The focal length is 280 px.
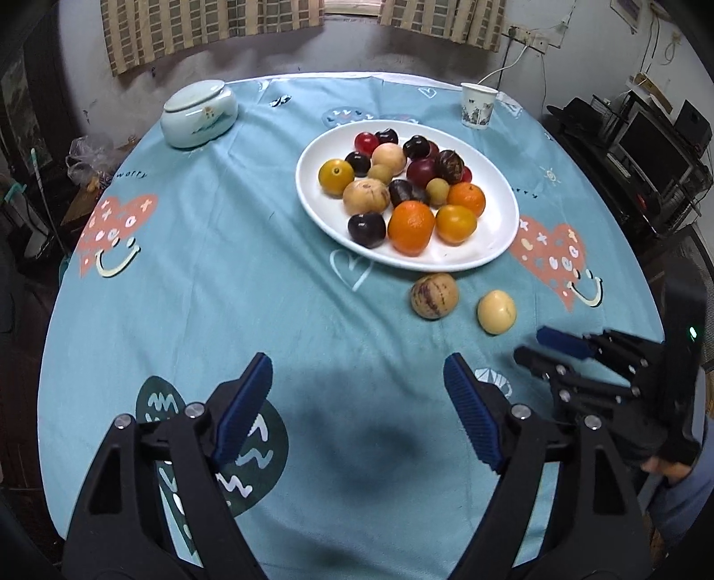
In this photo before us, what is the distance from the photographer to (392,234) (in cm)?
23.4

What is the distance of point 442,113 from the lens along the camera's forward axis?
17.11 inches

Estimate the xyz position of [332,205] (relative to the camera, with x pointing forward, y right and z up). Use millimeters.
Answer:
(280, -26, 82)

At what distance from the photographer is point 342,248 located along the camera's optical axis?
0.260 metres

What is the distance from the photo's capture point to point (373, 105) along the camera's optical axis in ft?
1.390

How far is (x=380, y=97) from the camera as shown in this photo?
1.448ft

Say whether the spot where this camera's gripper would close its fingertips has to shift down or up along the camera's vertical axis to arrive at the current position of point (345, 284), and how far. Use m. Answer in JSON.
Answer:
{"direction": "up", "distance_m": 0.034}

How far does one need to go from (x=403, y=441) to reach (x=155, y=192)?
1.324 ft

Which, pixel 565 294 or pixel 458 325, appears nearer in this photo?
pixel 458 325

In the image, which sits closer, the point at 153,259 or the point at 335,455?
the point at 335,455

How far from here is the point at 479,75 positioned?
83.0 cm

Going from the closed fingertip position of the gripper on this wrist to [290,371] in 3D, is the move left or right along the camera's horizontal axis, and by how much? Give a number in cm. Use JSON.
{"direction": "left", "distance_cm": 5.1}

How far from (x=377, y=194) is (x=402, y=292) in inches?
3.69

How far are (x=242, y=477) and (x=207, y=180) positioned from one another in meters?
0.330

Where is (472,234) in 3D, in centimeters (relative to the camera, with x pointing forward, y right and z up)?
(27.5, 12.5, 5.2)

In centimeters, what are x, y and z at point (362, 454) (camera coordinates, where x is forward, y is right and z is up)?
(17.2, 0.4, -12.5)

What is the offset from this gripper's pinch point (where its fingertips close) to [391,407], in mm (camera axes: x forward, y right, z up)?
(62, 26, -59)

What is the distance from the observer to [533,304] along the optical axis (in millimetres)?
246

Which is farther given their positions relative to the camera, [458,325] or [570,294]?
[570,294]

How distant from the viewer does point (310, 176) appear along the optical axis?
0.280m

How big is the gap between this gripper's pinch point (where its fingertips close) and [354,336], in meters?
0.089

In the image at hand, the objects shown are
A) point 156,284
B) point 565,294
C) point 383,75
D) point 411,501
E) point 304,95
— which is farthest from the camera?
point 383,75

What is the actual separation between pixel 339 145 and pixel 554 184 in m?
0.355

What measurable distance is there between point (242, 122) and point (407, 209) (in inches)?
13.73

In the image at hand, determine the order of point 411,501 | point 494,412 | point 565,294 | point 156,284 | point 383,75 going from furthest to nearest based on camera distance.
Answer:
point 383,75 > point 565,294 > point 156,284 > point 411,501 > point 494,412

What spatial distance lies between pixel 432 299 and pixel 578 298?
21.7 centimetres

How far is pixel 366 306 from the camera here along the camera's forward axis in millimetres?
232
